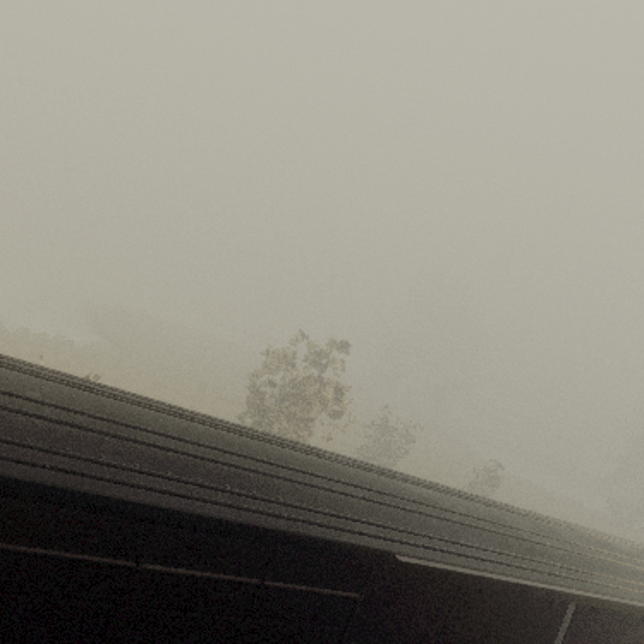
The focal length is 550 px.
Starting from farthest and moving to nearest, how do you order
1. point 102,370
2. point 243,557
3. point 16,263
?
point 16,263
point 102,370
point 243,557

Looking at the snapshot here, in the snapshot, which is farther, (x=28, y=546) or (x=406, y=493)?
(x=406, y=493)

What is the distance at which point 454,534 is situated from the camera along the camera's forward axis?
26.8 feet

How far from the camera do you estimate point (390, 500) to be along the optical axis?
823 cm

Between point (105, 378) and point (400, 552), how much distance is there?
24631 mm

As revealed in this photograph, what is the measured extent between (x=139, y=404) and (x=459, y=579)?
185 inches

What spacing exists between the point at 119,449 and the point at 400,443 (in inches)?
1047

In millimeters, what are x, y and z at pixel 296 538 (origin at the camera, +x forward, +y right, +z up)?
(6380, -216, -2337)

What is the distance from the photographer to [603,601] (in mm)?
8681

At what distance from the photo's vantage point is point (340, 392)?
753 inches

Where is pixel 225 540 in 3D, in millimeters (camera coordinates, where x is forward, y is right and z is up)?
(6119, -920, -2212)

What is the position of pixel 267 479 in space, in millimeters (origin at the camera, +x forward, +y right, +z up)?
(7102, -599, -1896)

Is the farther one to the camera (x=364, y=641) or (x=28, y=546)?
(x=364, y=641)

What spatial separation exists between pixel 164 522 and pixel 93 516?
618 millimetres

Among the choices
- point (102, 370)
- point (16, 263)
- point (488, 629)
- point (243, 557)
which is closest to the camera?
point (243, 557)

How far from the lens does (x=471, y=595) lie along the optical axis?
301 inches

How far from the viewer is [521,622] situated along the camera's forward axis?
26.8 feet

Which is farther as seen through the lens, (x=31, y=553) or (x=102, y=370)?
(x=102, y=370)

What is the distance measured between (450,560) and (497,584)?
82cm

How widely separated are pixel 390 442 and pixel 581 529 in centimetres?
1877
